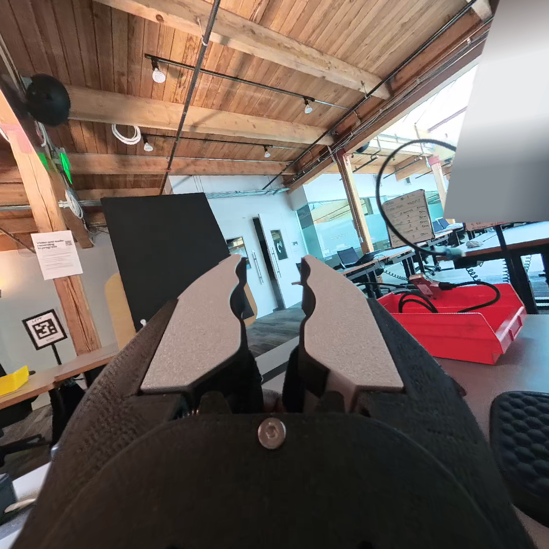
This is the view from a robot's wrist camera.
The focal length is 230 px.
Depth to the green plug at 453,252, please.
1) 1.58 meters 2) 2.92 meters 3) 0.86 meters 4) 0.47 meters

1)

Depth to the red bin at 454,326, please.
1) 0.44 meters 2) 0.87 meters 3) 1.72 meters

1)

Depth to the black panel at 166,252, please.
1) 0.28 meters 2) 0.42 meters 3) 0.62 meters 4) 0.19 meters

3)

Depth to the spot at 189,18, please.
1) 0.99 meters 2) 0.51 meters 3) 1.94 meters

3)

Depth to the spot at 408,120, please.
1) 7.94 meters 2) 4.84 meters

2)

